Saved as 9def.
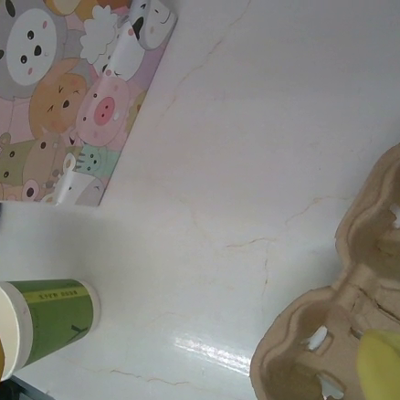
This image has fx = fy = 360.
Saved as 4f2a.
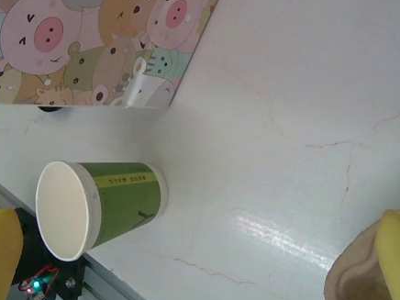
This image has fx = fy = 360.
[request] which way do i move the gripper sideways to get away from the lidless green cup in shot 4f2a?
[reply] right
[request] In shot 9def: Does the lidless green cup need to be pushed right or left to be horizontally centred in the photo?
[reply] right
